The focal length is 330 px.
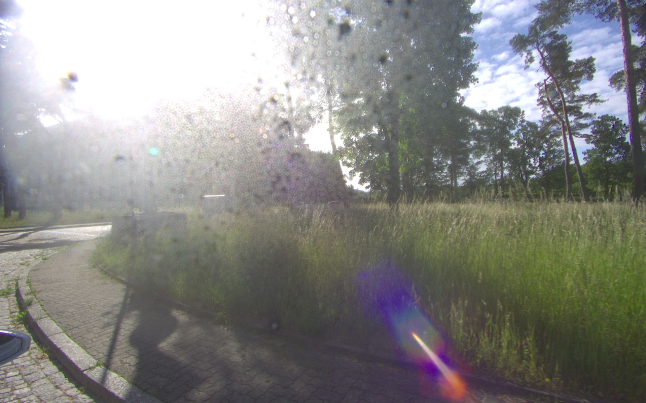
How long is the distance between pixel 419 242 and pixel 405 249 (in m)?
0.32

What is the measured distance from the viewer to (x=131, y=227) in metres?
8.69

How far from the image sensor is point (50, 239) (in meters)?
14.7

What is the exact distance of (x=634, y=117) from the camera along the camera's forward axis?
17239 mm

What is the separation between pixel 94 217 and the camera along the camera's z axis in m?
27.1

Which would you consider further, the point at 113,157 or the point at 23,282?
the point at 113,157

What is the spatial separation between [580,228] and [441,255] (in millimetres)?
1460

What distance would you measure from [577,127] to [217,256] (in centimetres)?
5406

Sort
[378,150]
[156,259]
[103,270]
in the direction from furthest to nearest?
[378,150], [103,270], [156,259]

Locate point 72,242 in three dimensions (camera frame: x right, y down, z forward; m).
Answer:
(-10.37, 1.39, 13.65)

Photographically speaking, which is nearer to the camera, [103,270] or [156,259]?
[156,259]

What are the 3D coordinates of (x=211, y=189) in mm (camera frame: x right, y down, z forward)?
(-18117, -2845, 53465)

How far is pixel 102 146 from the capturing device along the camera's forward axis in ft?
173

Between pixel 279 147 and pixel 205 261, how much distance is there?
2140 centimetres

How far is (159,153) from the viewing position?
938 cm

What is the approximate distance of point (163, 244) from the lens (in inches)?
281

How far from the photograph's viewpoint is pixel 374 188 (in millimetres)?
21076

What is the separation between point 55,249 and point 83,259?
4.55 meters

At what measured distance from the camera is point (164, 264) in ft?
18.3

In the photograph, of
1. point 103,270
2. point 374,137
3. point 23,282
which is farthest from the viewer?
point 374,137

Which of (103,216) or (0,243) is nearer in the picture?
(0,243)

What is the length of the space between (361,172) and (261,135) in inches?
239

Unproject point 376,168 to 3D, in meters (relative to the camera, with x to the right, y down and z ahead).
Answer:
(3.26, -2.32, 20.17)
